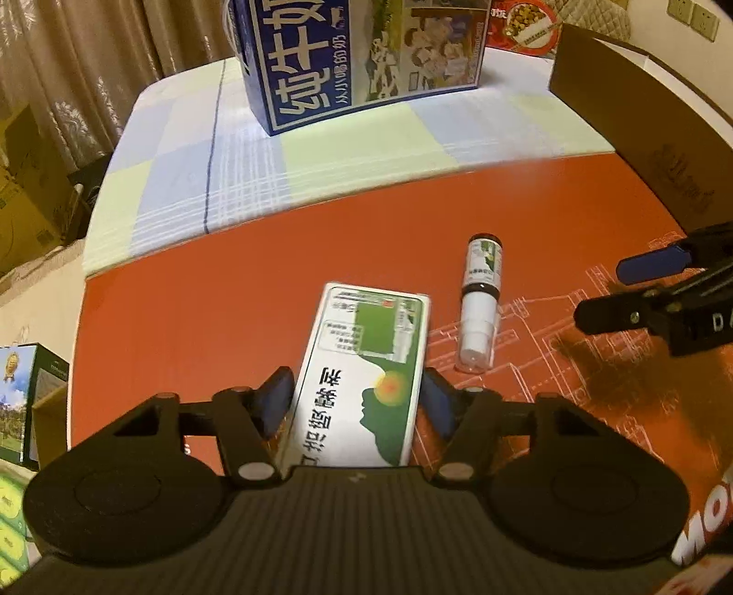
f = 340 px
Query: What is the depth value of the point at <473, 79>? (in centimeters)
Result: 35.6
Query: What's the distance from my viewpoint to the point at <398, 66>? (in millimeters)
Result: 304
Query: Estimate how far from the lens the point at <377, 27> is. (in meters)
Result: 0.257
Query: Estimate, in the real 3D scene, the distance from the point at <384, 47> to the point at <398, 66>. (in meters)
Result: 0.031
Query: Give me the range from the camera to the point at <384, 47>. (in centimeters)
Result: 27.8
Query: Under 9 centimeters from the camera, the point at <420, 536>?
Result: yep
